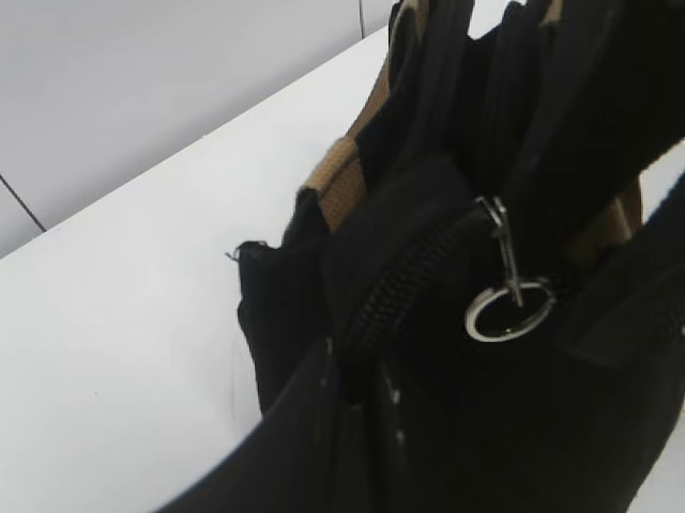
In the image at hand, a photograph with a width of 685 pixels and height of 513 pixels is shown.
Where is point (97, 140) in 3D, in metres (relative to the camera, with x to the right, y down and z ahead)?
(-0.206, -0.084, 0.441)

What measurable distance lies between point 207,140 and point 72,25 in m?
0.123

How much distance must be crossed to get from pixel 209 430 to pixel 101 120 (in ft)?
0.943

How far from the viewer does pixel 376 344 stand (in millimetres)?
101

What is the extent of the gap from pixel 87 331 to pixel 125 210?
0.104 meters

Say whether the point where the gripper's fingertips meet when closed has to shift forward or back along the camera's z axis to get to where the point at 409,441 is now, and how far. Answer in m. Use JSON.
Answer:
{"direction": "back", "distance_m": 0.043}

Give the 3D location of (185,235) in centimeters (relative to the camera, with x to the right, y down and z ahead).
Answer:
(-11.2, -0.4, 36.8)

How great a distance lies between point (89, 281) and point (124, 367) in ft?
0.248

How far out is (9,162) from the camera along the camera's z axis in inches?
15.94

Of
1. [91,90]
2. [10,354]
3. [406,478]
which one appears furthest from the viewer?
[91,90]

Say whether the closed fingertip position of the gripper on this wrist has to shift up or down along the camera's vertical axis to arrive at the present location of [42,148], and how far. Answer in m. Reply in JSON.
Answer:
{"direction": "up", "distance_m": 0.106}

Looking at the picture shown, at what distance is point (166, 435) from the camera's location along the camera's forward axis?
0.901ft

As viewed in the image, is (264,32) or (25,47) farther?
(264,32)

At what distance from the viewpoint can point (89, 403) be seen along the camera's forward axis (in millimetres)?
290

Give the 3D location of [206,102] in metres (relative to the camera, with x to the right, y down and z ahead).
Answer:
(-0.131, -0.131, 0.494)

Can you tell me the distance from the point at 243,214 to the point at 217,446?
0.166 meters

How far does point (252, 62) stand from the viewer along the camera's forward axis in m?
0.505

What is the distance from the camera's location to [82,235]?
37.4cm

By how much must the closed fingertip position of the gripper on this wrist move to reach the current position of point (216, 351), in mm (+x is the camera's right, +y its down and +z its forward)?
(-77, 32, 187)

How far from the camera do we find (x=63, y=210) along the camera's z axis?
17.46 inches

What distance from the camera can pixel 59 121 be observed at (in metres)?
0.418

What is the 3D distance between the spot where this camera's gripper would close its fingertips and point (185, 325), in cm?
22.3

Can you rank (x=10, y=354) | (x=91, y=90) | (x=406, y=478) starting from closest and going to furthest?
(x=406, y=478), (x=10, y=354), (x=91, y=90)

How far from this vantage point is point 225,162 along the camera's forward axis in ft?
1.376

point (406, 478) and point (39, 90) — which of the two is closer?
point (406, 478)

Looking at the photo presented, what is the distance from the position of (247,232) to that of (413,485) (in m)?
0.314
